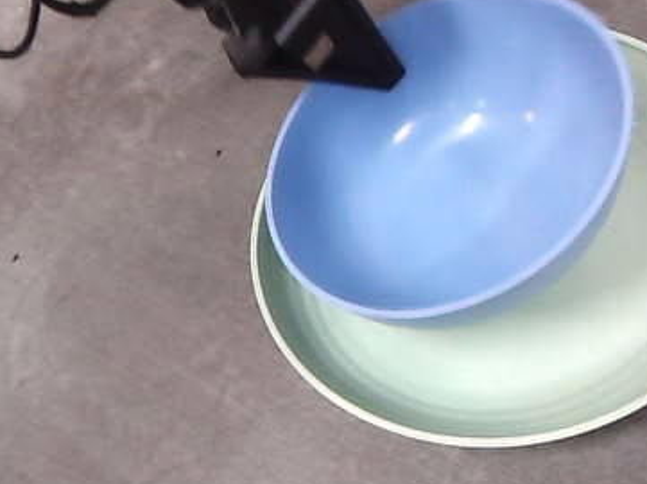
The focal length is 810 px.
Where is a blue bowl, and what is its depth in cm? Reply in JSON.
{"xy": [429, 194], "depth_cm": 35.1}
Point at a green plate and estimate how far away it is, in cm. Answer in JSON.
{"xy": [556, 366], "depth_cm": 31.8}
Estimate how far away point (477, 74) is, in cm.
34.0
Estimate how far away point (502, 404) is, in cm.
31.7
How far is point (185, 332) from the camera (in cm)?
38.1
